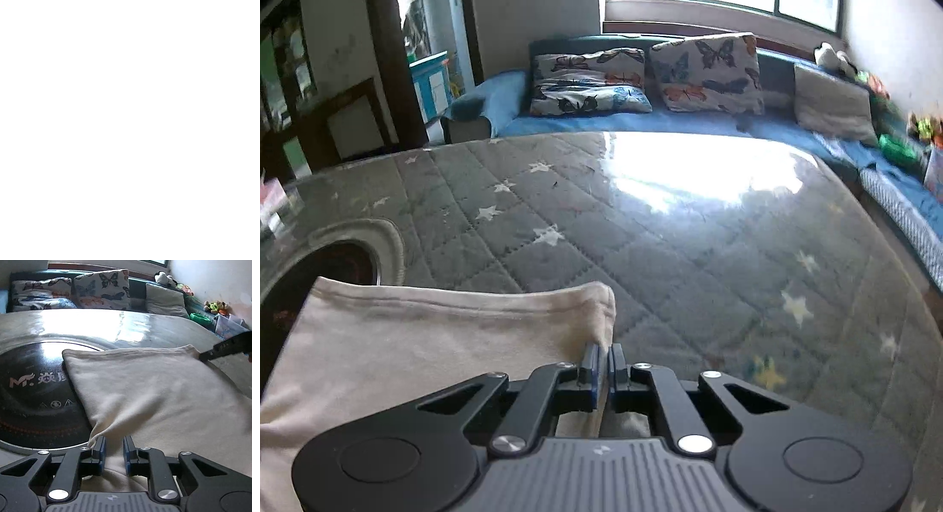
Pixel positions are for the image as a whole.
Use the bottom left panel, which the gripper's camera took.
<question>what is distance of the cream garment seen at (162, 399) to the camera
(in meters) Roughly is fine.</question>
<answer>Roughly 0.23 meters.</answer>
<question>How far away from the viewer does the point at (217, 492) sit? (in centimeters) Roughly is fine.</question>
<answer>6 centimeters, roughly.</answer>
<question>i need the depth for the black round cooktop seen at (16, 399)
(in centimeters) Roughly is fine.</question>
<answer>It's 18 centimeters away.</answer>
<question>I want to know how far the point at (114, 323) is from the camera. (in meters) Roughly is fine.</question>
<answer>Its depth is about 0.45 meters.</answer>
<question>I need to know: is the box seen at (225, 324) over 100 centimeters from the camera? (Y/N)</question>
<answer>Y</answer>
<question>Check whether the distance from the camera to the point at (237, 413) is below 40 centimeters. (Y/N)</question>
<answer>Y</answer>
